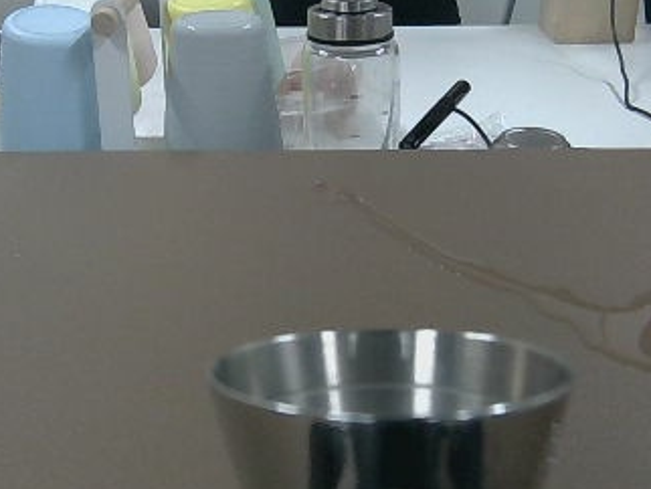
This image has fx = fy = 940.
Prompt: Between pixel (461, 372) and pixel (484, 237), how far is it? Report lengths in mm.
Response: Best guess: 197 mm.

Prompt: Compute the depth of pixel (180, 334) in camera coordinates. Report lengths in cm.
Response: I'd say 35.1 cm.

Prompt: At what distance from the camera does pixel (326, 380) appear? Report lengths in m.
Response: 0.224 m from the camera.

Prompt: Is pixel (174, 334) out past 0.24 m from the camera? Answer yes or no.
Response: yes

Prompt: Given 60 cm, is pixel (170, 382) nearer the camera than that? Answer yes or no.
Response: yes

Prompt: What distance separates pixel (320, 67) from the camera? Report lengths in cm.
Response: Roughly 55.0 cm.

